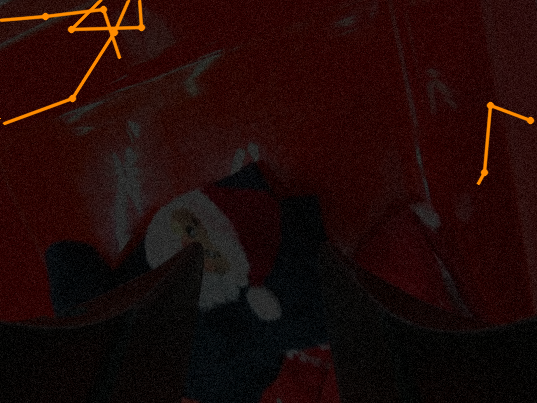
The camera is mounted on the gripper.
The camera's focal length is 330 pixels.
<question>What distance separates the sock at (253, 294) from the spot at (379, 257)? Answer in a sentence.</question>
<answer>Taking depth into account, the sock at (253, 294) and the spot at (379, 257) are 6.9 centimeters apart.</answer>
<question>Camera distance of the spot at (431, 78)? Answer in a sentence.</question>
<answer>The camera is separated from the spot at (431, 78) by 14.6 centimeters.</answer>
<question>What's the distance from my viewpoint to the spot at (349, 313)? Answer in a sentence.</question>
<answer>Relative to the camera, the spot at (349, 313) sits at a depth of 9.6 centimeters.</answer>
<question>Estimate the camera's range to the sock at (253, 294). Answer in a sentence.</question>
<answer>In this image, the depth of the sock at (253, 294) is roughly 16.5 centimeters.</answer>
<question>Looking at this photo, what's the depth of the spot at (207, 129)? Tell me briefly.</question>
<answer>The camera depth at the spot at (207, 129) is 18.2 centimeters.</answer>
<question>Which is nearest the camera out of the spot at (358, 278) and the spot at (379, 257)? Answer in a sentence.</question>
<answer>Depth-wise, of the spot at (358, 278) and the spot at (379, 257), the nearer is the spot at (358, 278).</answer>
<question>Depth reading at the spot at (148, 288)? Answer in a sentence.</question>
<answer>From the viewpoint of this photo, the spot at (148, 288) is 9.0 centimeters away.</answer>
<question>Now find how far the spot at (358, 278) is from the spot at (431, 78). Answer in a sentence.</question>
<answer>The real-world distance between the spot at (431, 78) and the spot at (358, 278) is approximately 10.2 centimeters.</answer>
